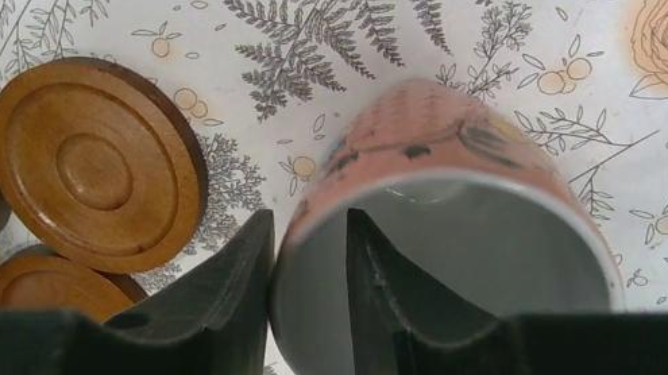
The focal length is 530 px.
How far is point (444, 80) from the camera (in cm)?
20.5
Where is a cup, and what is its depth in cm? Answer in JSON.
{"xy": [472, 203], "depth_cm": 19.5}
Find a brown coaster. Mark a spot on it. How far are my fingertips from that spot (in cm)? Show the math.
Where the fingertips would meet: at (311, 224), depth ≈ 14.9 cm
Brown coaster: at (97, 162), depth ≈ 24.9 cm
Forward = object depth − fingertip depth = 24.9 − 14.9 = 10.0 cm
Right of the fingertips ≈ -10.1 cm
Down from the fingertips ≈ -1.6 cm
Distance = √(forward² + right² + down²) = √(10.0² + (-10.1)² + (-1.6)²) = 14.3 cm
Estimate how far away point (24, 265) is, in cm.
28.1
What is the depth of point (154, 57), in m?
0.23
